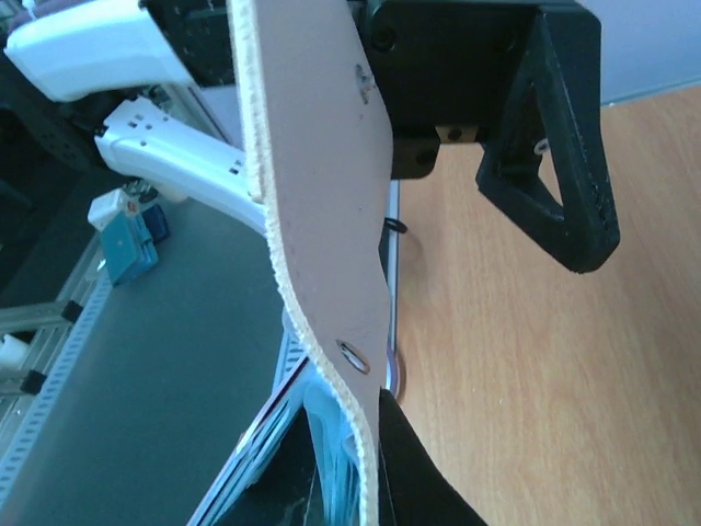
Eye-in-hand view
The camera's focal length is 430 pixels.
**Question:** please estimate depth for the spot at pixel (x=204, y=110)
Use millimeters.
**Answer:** That's 684 millimeters.

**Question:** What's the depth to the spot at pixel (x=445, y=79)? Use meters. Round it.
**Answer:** About 0.15 meters from the camera.

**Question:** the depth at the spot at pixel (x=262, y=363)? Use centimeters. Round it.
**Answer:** It's 49 centimeters away.

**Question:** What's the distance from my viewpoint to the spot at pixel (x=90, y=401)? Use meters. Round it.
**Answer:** 0.55 meters or so.

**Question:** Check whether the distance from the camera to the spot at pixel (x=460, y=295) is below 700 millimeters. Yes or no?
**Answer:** Yes

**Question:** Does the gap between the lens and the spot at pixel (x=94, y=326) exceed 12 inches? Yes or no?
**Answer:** Yes

